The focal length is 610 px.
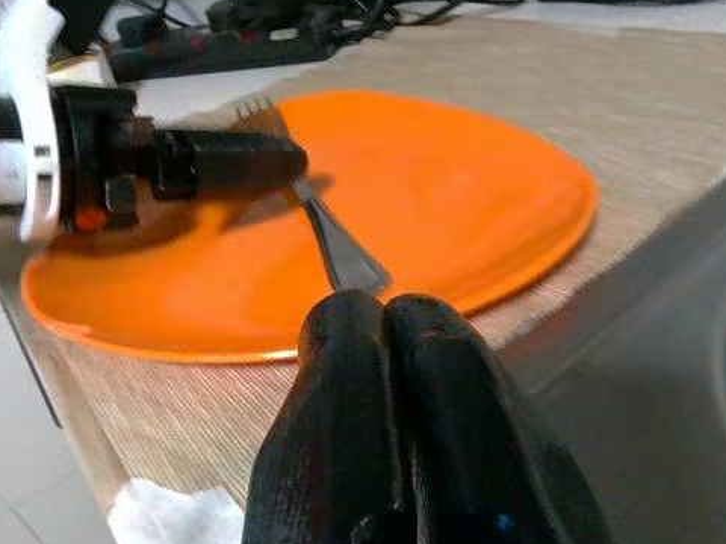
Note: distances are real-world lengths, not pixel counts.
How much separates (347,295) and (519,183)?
7.42 inches

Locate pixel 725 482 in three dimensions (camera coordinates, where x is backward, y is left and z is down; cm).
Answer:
(-14.7, -8.7, 5.1)

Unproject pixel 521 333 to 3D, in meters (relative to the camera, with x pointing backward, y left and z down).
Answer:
(-0.197, -0.051, 0.020)

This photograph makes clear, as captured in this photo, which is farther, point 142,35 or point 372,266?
point 142,35

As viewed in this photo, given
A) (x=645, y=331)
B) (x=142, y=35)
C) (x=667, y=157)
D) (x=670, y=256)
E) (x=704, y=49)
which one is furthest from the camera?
(x=142, y=35)

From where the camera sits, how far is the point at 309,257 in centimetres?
25.5

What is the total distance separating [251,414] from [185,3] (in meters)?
0.650

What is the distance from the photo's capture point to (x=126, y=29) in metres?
0.600

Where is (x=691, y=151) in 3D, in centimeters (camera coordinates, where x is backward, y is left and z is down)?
(-27.1, -14.7, -5.4)

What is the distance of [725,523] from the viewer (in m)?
0.139

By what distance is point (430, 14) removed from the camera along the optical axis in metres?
0.525

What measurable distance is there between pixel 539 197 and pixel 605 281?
0.059 meters

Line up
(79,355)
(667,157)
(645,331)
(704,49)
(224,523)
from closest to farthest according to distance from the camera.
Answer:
(224,523) → (645,331) → (79,355) → (667,157) → (704,49)

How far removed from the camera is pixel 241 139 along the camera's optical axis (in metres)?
0.272

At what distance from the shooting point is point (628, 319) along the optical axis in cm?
19.1

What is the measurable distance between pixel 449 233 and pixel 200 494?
141 millimetres

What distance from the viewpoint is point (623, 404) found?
16.7 centimetres

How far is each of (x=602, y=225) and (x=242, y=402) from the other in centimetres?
15.2

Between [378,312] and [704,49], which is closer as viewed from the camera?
[378,312]

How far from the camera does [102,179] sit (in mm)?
242

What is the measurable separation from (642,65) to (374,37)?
0.253m

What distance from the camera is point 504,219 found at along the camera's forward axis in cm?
25.0
